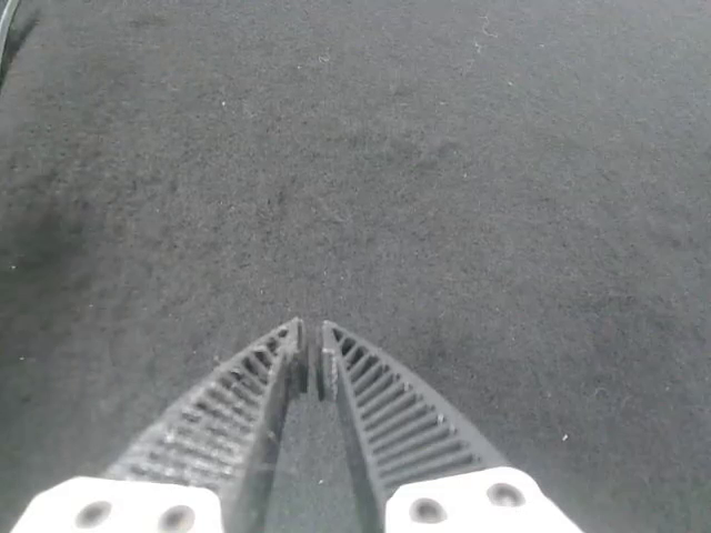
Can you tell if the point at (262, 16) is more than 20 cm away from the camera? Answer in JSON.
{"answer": true}
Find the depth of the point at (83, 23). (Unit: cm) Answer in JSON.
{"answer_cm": 27.2}
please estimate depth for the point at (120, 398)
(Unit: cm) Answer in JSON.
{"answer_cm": 17.5}
